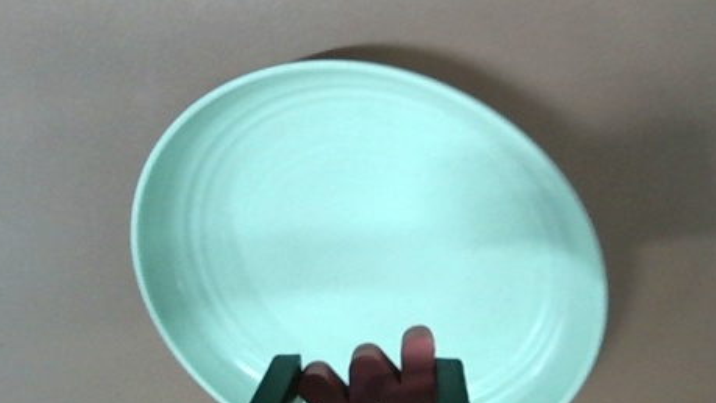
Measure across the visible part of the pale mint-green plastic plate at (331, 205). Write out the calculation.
Physical span ≈ 19.1 cm
Edges: (131, 225), (601, 257)
Span in pixels = √((601 - 131)² + (257 - 225)²) = 471 px
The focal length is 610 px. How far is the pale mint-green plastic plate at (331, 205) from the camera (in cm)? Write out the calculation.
Depth = focal length × physical span / span in pixels = 610 × 19.1 / 471 = 24.7 cm
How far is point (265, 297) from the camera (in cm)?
29.0
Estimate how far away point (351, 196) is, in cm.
25.6
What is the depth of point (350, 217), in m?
0.260
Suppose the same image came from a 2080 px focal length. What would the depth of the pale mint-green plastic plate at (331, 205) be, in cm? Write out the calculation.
Depth = focal length × physical span / span in pixels = 2080 × 19.1 / 471 = 84.3 cm
